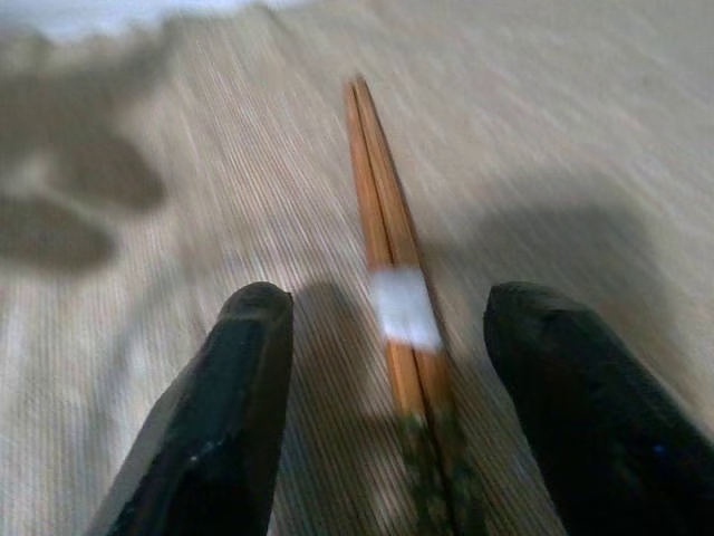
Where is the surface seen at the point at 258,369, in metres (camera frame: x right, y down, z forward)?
(-0.015, 0.016, 0.068)

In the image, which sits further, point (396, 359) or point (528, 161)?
point (528, 161)

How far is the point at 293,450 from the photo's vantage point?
0.316 feet

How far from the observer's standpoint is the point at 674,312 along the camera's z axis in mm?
110

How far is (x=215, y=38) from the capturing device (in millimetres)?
218

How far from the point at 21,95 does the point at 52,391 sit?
15.2cm

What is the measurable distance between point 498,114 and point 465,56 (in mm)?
44

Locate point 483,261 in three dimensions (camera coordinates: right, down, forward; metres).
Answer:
(0.035, -0.001, 0.124)

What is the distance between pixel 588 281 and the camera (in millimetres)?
119

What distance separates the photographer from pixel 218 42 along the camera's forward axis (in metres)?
0.21

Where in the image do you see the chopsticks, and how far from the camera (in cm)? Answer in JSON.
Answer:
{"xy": [393, 293], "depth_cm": 11.5}

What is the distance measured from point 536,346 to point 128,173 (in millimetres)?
143

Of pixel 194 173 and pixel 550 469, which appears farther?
pixel 194 173

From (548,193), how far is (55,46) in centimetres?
23.8

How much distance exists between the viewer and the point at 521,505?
8.6 cm

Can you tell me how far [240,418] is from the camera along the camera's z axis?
0.06 m

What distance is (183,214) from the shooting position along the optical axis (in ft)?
0.46
